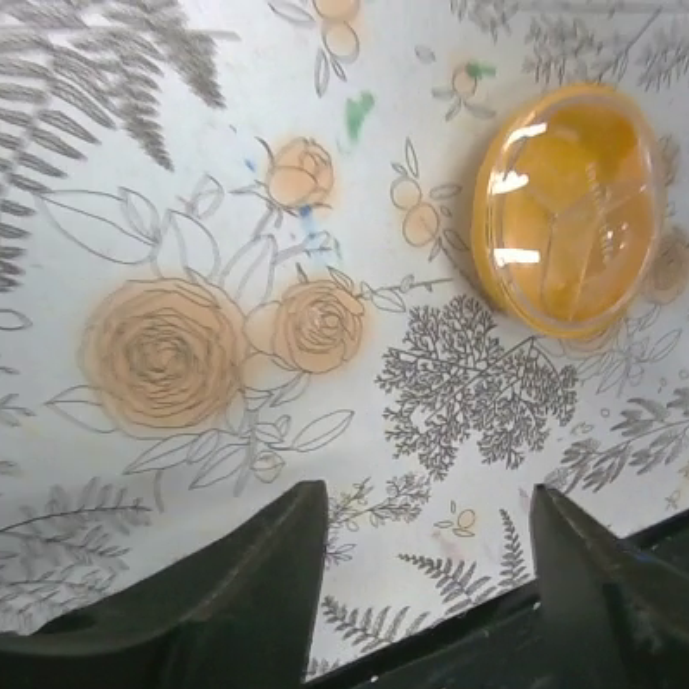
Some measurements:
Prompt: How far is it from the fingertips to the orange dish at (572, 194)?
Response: 121 millimeters

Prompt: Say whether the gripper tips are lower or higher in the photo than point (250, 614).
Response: higher

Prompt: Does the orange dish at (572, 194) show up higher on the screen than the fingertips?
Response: yes

